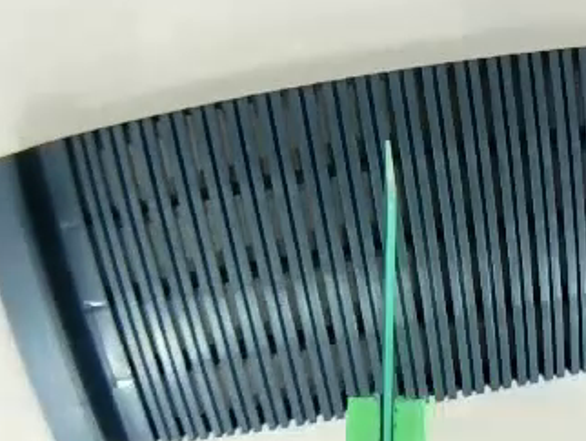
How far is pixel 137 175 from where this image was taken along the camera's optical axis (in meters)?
0.325

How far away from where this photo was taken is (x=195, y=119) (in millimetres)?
314

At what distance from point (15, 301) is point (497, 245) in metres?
0.251

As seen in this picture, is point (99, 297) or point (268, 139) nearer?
point (268, 139)

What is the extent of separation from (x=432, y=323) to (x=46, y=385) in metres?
0.211

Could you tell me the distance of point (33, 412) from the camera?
1.288 ft

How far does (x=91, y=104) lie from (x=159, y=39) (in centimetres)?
5.1

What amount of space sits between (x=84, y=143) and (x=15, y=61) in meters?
0.069

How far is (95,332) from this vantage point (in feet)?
1.121

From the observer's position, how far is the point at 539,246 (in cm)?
32.3

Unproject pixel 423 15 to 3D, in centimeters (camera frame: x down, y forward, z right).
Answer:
(-10.5, 31.7, 6.4)

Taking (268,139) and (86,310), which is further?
(86,310)

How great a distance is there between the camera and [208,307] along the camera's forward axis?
339mm

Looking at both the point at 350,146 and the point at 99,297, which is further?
the point at 99,297

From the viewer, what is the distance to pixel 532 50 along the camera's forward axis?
31.8 cm

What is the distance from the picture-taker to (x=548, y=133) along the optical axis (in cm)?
30.8

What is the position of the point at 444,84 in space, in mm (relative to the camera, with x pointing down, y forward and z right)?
(-67, 307, 73)

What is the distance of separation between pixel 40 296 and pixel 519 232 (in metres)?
0.248

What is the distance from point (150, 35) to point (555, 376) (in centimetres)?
29.3

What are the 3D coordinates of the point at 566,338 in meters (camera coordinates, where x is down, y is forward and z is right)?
(0.065, 0.337, 0.152)

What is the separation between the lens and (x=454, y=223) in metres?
0.323
